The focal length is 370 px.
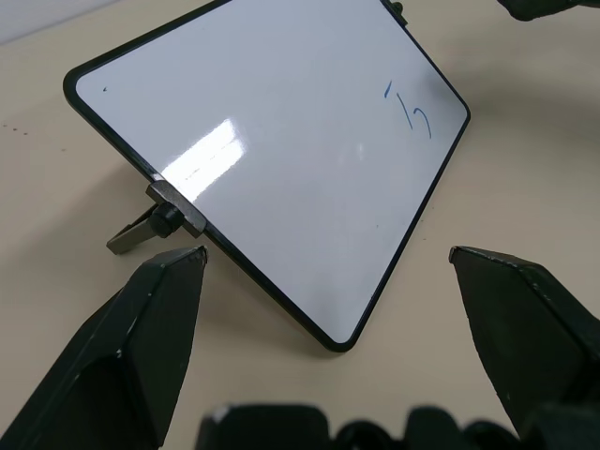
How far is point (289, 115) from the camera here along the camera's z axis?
0.240m

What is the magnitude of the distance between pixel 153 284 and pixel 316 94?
0.721 ft

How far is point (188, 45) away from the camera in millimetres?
211

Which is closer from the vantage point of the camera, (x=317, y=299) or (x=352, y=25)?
(x=317, y=299)

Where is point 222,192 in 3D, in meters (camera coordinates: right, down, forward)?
(-0.041, -0.018, 0.197)

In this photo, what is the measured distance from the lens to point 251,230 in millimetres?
203

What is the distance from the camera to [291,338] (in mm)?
213

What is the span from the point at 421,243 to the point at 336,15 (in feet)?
0.632

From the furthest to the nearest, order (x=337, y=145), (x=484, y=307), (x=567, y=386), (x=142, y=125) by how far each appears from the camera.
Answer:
1. (x=337, y=145)
2. (x=142, y=125)
3. (x=484, y=307)
4. (x=567, y=386)

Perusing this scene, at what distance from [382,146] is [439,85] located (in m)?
0.114

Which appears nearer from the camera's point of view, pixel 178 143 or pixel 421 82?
pixel 178 143

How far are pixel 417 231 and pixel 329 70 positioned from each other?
0.442 feet

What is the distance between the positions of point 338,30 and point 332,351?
24.1 cm

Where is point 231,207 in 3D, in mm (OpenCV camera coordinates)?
(-37, -10, 199)

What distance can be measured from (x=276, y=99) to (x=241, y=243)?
0.101 meters

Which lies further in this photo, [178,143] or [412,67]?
[412,67]

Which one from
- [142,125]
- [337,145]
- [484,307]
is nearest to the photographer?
[484,307]

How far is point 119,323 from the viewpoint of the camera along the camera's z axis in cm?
6.1

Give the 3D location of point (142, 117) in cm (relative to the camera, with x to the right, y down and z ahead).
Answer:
(-7.9, -5.6, 18.5)

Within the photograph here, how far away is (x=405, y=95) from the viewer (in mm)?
311

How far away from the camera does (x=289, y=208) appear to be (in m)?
0.222

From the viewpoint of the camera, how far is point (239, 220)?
20.0cm

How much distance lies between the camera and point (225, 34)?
8.97 inches
